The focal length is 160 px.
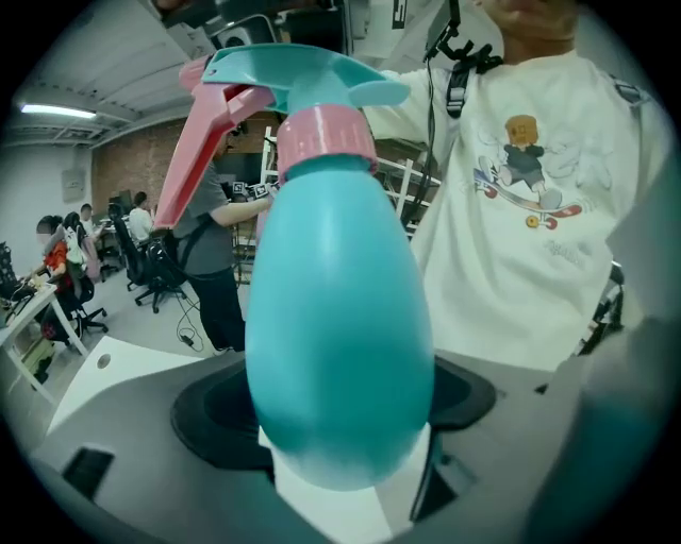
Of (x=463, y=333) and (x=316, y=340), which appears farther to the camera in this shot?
(x=463, y=333)

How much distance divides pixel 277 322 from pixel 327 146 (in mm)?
72

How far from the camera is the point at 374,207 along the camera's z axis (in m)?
0.061

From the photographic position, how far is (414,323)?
0.058m

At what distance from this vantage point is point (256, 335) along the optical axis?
0.185 ft

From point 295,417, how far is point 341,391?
2.1 centimetres

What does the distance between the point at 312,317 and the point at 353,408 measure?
0.035m

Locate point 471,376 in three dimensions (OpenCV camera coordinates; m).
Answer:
(0.056, 0.044, 0.049)

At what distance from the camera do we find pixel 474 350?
131 mm

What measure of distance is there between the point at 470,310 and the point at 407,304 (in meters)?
0.151

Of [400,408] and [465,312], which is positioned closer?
[400,408]

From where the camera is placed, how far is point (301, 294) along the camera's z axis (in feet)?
0.174

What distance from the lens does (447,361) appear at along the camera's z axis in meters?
0.068

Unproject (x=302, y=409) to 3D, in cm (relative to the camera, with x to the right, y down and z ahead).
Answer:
(-1.3, 4.8, 4.5)

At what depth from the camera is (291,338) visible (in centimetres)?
5.1

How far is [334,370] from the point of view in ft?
0.158

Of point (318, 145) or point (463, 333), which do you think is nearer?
point (318, 145)

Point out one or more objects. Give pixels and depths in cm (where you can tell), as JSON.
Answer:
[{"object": "pink collar", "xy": [326, 132]}, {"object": "teal spray bottle", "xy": [338, 318], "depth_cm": 5.2}]
